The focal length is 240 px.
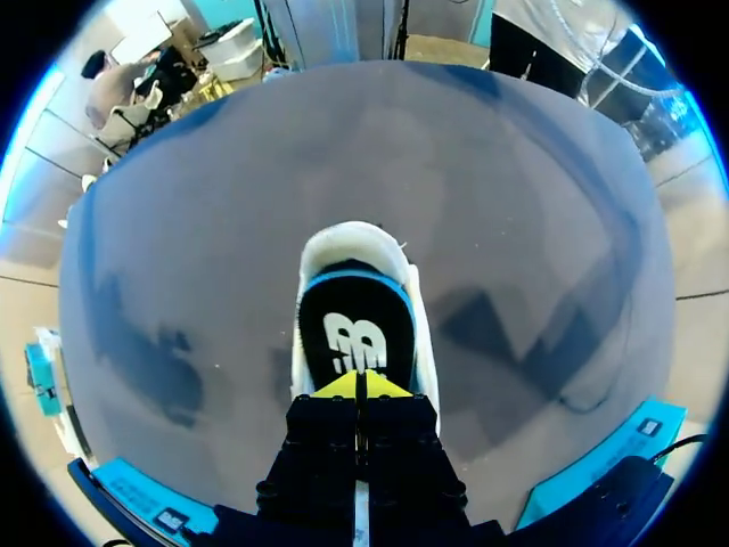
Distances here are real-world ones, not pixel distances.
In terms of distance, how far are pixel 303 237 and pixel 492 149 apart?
0.24 meters

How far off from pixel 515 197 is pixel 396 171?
13.6 centimetres

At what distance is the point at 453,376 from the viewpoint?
198 mm

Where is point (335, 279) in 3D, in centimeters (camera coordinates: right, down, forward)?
(-1.1, 0.0, 10.1)

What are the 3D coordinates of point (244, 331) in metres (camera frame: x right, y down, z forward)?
(-0.114, 0.050, 0.210)

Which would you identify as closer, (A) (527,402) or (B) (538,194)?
(A) (527,402)

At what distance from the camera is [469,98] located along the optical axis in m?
0.24

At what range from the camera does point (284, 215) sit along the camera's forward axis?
0.22 metres

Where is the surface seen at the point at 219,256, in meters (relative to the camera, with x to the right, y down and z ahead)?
(-0.150, -0.023, 0.220)

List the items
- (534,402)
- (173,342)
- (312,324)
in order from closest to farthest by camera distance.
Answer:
(312,324)
(534,402)
(173,342)

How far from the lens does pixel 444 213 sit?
21.7cm

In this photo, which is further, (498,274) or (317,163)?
(317,163)

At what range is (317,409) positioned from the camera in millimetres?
78

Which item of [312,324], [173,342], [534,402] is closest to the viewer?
[312,324]

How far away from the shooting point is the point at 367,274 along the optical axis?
101 millimetres

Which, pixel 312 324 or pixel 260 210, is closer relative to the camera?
pixel 312 324

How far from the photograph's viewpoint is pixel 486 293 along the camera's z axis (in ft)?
0.68

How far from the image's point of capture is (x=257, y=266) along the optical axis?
8.54 inches

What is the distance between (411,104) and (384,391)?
303 millimetres

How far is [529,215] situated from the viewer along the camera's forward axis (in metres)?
0.21

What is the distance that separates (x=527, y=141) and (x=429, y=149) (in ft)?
0.51

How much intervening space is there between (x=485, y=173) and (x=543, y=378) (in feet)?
0.77

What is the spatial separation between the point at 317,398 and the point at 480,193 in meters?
0.24
